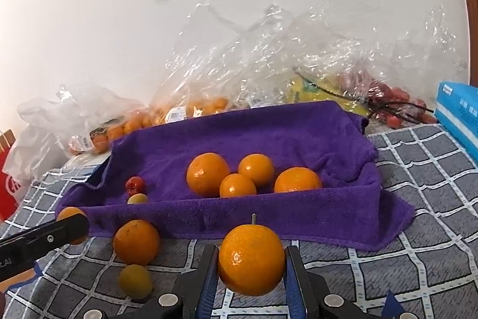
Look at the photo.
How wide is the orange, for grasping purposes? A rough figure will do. The width across the orange works out to 3 cm.
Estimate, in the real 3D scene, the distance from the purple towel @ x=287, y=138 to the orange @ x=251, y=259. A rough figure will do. As the crow flies, the purple towel to the orange is 25 cm.
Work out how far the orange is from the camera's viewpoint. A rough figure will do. The depth of the orange is 10 cm.
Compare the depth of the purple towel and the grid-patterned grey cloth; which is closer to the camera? Of the purple towel and the grid-patterned grey cloth, the camera is closer to the grid-patterned grey cloth.
